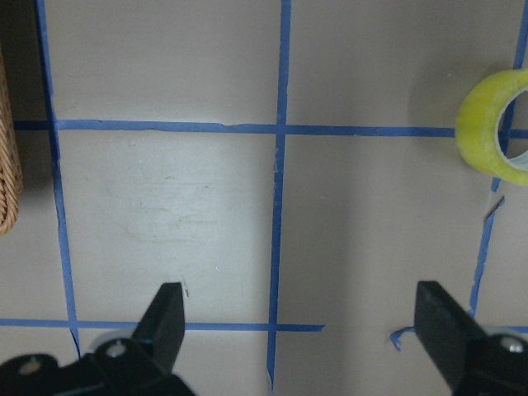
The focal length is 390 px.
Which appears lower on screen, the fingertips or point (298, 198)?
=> The fingertips.
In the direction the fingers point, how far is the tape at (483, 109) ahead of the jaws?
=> Approximately 0.232 m.
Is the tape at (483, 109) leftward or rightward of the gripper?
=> Right.
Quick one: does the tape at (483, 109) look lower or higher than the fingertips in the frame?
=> Higher.
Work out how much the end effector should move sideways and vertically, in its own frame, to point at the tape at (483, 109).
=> Right: 0.185 m, up: 0.077 m.
